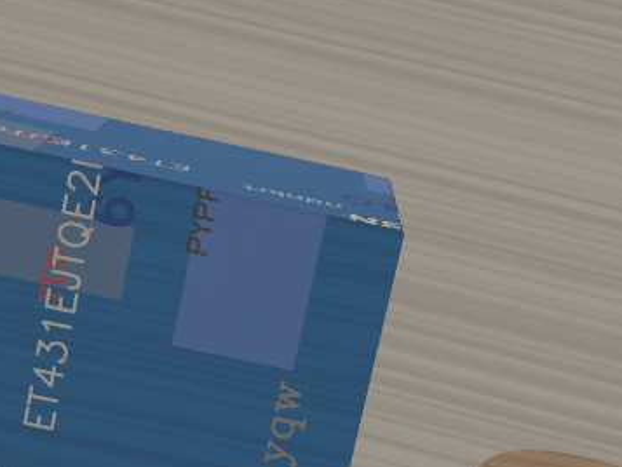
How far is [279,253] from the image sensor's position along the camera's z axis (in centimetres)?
31.6

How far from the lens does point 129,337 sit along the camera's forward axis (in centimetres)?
32.0

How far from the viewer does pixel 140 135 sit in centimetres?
36.2

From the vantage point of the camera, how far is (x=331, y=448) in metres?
0.324

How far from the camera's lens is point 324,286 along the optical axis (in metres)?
0.317

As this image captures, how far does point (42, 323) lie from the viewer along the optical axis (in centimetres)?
31.9

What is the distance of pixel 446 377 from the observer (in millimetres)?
456

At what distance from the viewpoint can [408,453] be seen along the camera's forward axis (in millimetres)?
461

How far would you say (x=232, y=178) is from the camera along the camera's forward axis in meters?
0.332
